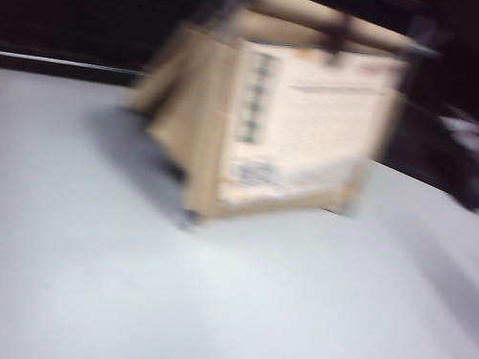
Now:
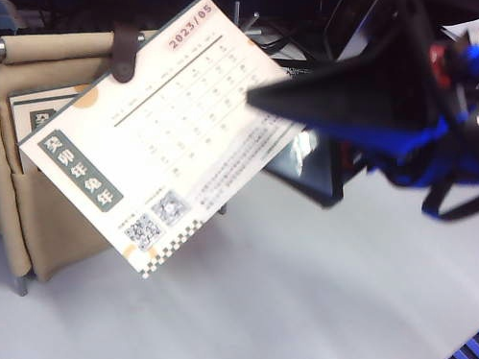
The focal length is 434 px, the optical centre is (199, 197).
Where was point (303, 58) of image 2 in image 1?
hidden
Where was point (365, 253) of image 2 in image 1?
[414, 259]
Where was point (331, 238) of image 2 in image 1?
[382, 236]
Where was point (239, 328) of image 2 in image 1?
[290, 284]
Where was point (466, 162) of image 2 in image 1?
out of view
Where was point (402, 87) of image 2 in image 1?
out of view
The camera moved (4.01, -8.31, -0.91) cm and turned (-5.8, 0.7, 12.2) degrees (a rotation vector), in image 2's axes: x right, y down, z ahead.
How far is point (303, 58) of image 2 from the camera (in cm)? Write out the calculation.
Same point in image 1: hidden, so can't triangulate
Estimated depth: about 73.6 cm
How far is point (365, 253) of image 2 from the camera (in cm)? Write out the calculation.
Same point in image 1: (414, 259)
Lens distortion: small
Without the rotation = (414, 259) rotated by (5.8, -0.7, -12.2) degrees = (410, 169)
Disparity in y = 169 - 253 = -84 px
Pixels from centre = 169 - 197 = -28 px
Depth = (focal length * move down - pixels from centre * move ahead) / disparity = (434 * (-8.31) - (-28) * (-0.91)) / (-84) = (-3606.54 - 25.48) / (-84) = -3632.02 / (-84) = 43.2 cm
